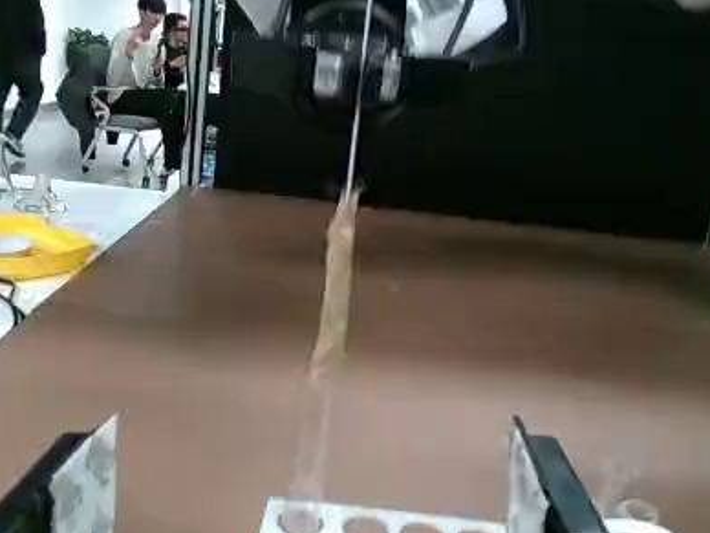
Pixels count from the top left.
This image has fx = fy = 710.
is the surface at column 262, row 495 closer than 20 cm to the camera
No.

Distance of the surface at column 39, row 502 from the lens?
From where the picture was taken, the surface at column 39, row 502 is about 12 cm away.

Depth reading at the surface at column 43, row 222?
Relative to the camera, the surface at column 43, row 222 sits at a depth of 105 cm.

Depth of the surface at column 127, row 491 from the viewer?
Seen from the camera, the surface at column 127, row 491 lies at a depth of 52 cm.

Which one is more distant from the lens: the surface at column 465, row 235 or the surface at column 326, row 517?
Checking the surface at column 465, row 235 against the surface at column 326, row 517, the farther from the camera turns out to be the surface at column 465, row 235.

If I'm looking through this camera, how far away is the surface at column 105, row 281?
The scene depth at the surface at column 105, row 281 is 91 cm.

